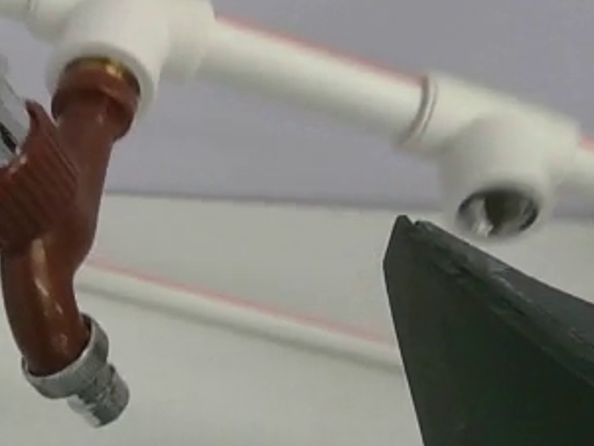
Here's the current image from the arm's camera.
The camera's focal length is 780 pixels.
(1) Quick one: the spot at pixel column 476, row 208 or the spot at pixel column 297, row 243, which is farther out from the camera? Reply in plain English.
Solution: Probably the spot at pixel column 297, row 243.
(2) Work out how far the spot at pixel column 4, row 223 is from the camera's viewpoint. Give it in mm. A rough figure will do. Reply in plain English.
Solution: About 187 mm from the camera.
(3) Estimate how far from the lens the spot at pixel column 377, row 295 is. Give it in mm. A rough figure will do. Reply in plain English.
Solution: 797 mm or so.
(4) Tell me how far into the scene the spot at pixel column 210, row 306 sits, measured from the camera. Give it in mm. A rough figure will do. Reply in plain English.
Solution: 692 mm from the camera.
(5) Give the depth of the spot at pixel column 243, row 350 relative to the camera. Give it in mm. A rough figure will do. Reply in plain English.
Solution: 683 mm.
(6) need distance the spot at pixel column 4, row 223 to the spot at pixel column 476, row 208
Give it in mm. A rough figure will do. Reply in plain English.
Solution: Close to 180 mm.
